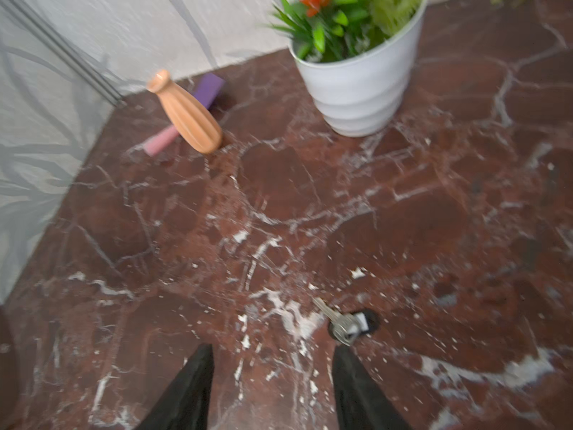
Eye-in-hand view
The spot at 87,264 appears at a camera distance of 42.3 centimeters.
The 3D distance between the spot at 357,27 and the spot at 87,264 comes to 53.9 centimeters.
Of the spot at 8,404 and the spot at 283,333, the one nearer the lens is the spot at 283,333.
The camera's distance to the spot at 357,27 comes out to 23.0 centimeters.
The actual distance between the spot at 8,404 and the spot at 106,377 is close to 22.0 centimeters.
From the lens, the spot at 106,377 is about 31.1 centimeters away.
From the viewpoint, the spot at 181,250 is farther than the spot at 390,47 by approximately 14.0 centimeters.
